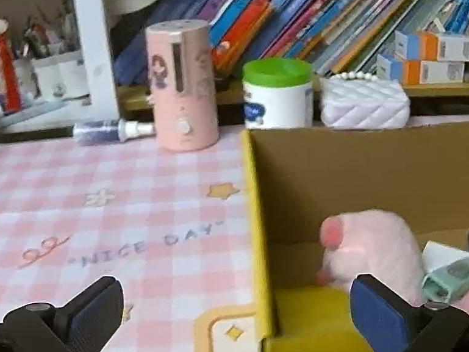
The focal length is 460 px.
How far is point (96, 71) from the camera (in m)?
0.641
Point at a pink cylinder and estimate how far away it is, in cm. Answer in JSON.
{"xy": [182, 85], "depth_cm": 57.2}
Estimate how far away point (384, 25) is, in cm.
71.8
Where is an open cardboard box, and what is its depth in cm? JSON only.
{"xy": [377, 174], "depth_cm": 39.3}
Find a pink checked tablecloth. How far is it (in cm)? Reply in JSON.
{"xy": [91, 204], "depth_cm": 51.2}
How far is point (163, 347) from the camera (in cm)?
32.6
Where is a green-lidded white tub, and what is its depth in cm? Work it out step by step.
Pixel: (278, 94)
Endpoints: (243, 93), (313, 93)
Size in the image = 313 - 243 = 70 px
Physical size ~ 9.3 cm
Depth = focal length * physical size / size in the image = 460 * 9.3 / 70 = 61.1 cm
